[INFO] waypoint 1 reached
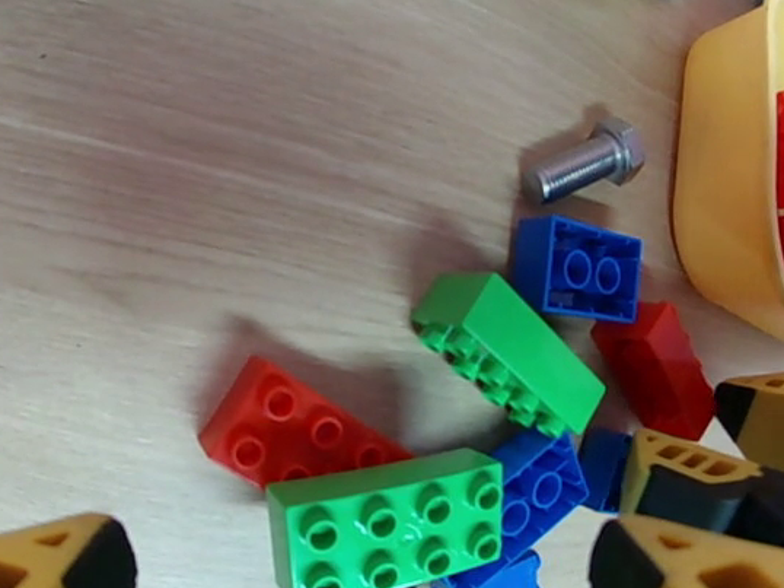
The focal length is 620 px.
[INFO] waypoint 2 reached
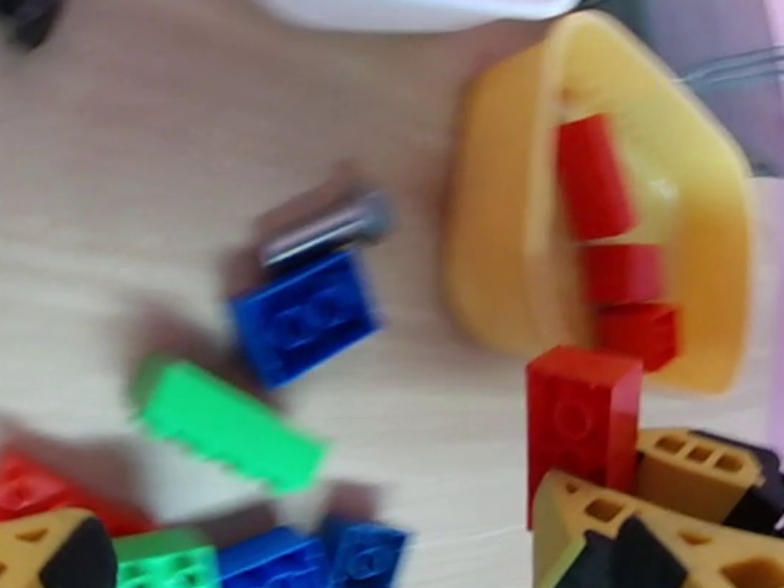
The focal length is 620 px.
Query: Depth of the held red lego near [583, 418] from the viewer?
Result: 16.2 centimetres
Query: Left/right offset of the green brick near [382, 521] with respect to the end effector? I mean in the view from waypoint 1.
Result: 0.4 centimetres right
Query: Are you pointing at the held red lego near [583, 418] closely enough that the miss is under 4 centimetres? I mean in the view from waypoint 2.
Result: no
